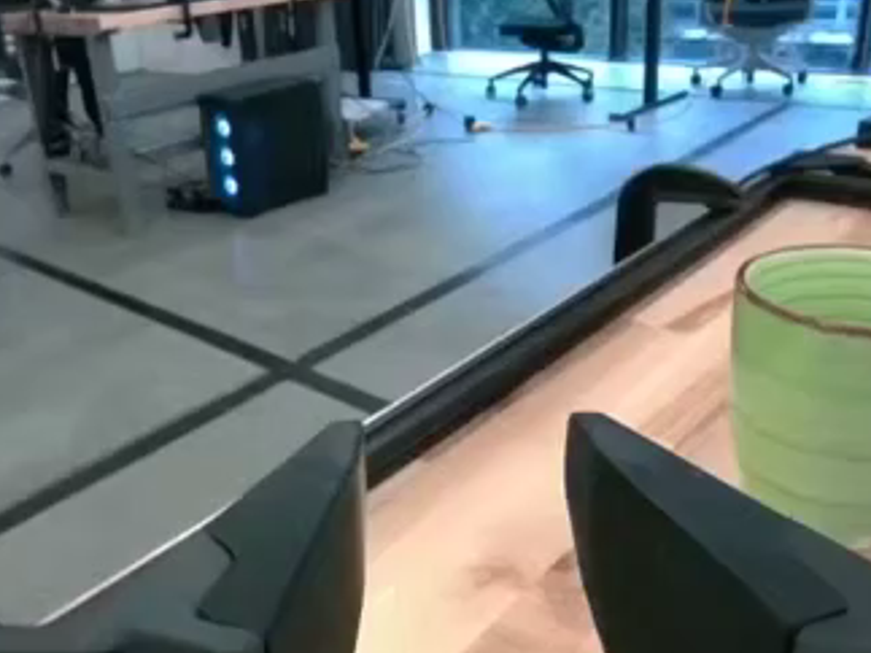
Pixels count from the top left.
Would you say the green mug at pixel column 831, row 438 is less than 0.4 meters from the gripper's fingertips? yes
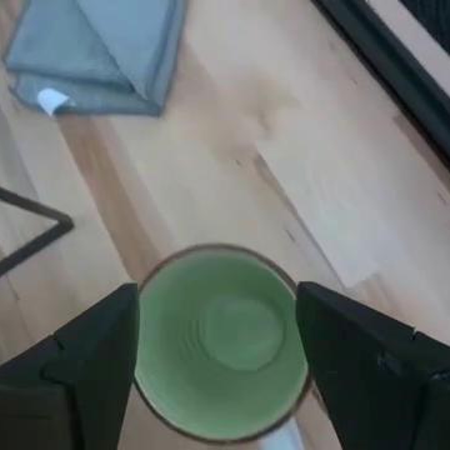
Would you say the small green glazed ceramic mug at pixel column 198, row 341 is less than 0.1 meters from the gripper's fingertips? no
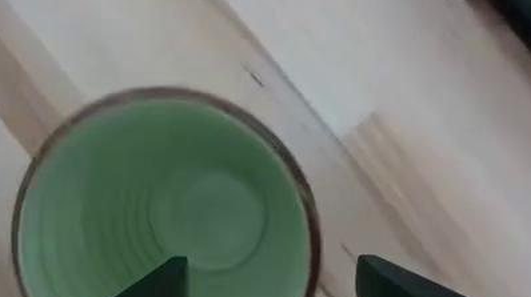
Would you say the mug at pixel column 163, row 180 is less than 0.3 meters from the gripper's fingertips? yes
